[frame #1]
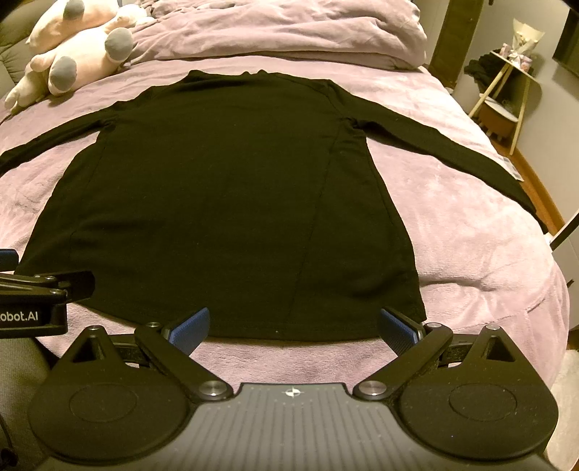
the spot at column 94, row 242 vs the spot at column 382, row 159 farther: the spot at column 382, row 159
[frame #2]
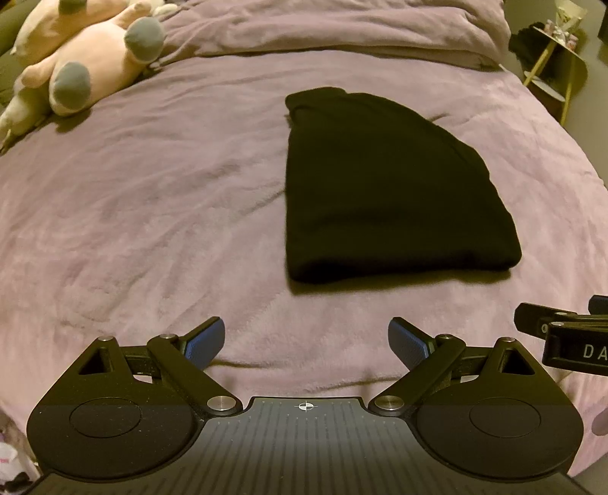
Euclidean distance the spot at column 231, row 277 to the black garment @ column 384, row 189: 15.1 cm
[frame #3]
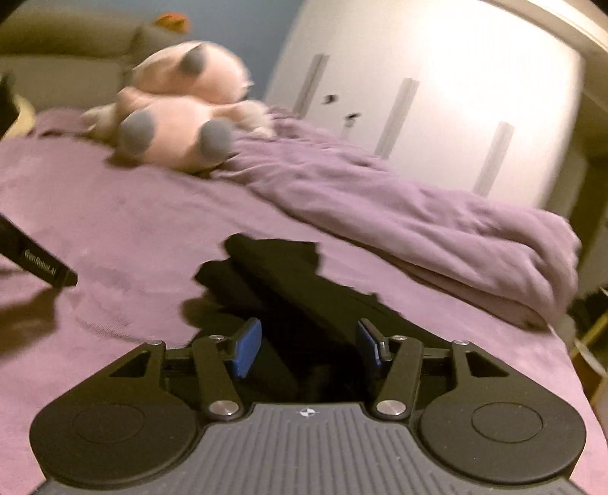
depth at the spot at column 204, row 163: 63.1 cm
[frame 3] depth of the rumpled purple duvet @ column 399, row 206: 65.4 cm
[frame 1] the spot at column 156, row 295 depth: 21.9 cm
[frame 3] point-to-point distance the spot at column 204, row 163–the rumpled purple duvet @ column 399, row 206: 48.2 cm
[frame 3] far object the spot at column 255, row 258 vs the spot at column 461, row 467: the spot at column 255, row 258
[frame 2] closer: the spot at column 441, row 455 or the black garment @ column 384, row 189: the spot at column 441, row 455
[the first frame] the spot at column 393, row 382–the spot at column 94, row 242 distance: 30.0 cm
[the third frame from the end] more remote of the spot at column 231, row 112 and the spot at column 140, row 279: the spot at column 231, row 112
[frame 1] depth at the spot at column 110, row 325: 20.2 cm
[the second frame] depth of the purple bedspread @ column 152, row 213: 27.4 cm
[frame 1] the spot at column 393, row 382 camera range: 5.7 cm
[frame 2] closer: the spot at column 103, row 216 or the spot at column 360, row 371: the spot at column 360, row 371
